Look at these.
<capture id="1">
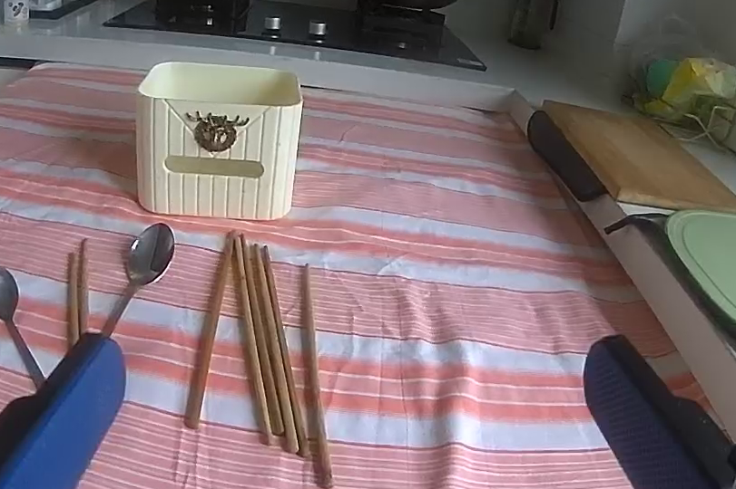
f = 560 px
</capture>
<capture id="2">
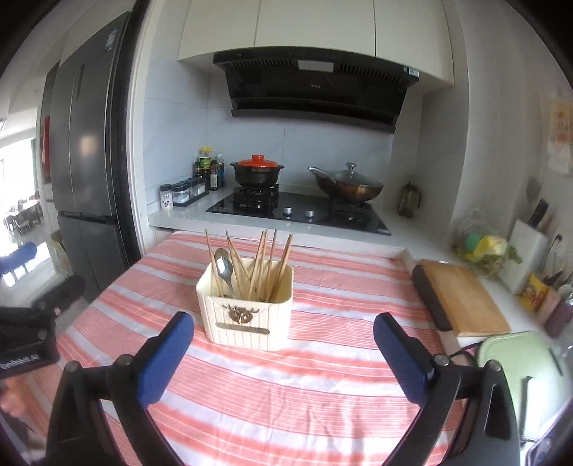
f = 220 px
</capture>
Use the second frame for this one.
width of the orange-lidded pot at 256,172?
20.2 cm
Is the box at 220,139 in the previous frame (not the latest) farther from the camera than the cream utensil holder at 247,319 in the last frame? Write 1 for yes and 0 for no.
1
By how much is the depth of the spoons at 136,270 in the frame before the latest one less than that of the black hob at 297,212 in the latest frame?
47.5 cm
